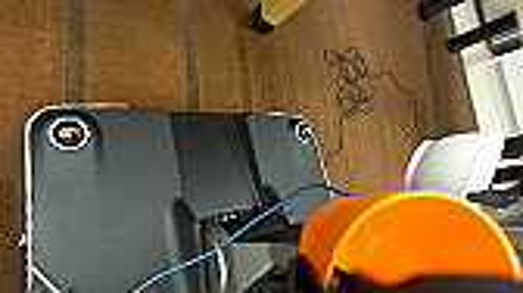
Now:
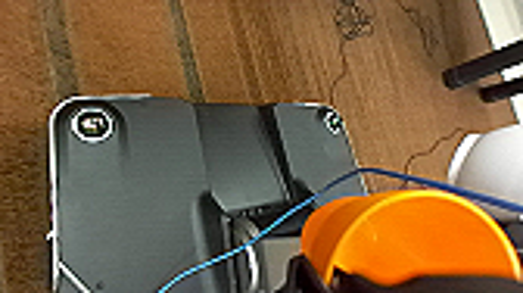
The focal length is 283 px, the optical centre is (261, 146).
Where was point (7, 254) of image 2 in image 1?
out of view
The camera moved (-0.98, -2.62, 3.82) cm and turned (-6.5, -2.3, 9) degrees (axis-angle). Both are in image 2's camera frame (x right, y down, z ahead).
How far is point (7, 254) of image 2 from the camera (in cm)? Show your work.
In image 1: out of view, so can't triangulate
Estimated depth ≈ 56.7 cm
